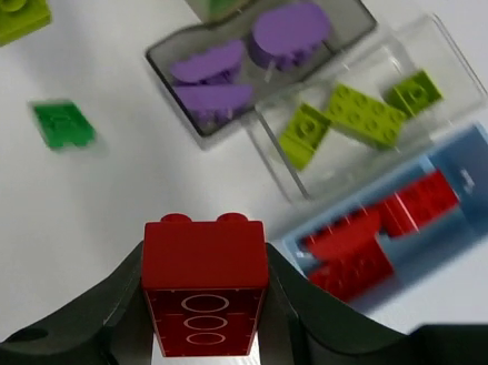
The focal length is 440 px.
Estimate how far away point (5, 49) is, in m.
0.38
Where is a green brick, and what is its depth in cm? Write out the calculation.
Pixel: (359, 115)
Edge pixels: (329, 102), (398, 133)
Span in pixels = sqrt((398 - 329)**2 + (133 - 102)**2) = 76 px
Actual span ~ 6.2 cm
Distance from the camera = focal length * actual span / span in pixels = 440 * 6.2 / 76 = 35.9 cm
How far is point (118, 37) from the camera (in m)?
0.38
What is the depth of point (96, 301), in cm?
9.2
